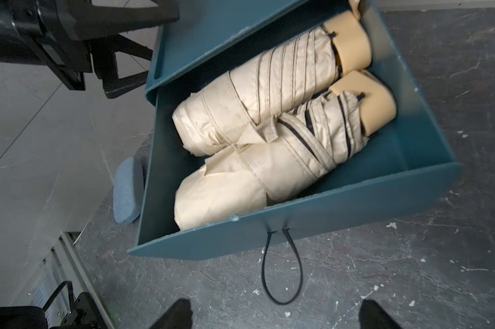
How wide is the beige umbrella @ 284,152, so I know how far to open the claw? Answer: 5.1 cm.
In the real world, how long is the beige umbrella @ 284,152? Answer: 16.1 cm.
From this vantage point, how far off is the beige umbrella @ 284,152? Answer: 14.2 cm.
